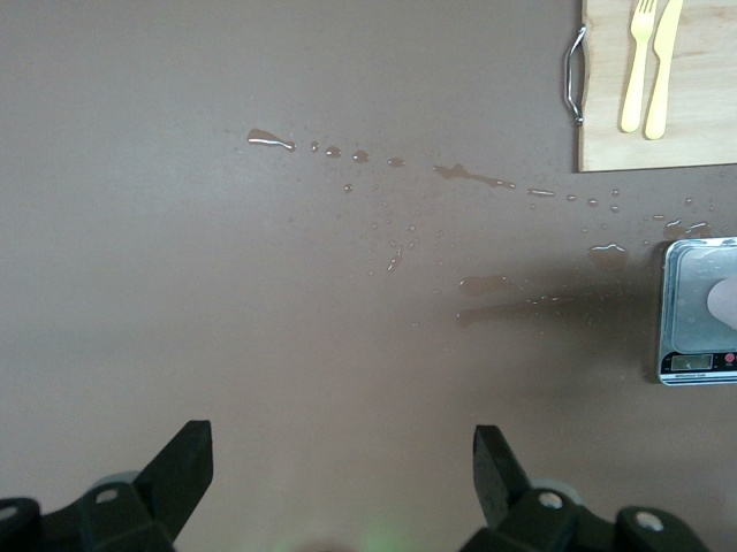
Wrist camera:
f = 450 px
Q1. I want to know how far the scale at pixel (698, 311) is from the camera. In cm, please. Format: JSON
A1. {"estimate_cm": 57.5}

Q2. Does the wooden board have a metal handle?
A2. Yes, there is a metal handle on its left side.

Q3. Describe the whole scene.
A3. A smooth grey surface has drops and small puddles of clear liquid scattered across it. A wooden board with a pale yellow fork and knife on it is at the top right, and a digital scale with a whitish object on it is at the right edge. Two black gripper fingers reach in from the bottom of the view.

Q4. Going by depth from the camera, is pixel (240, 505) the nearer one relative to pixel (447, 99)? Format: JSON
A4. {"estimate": false}

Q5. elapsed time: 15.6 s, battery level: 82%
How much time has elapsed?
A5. The elapsed time is 15.6 s.

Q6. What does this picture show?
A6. It shows a wet grey surface with a wooden board holding a fork and knife, a digital scale, and two black gripper fingers at the bottom.

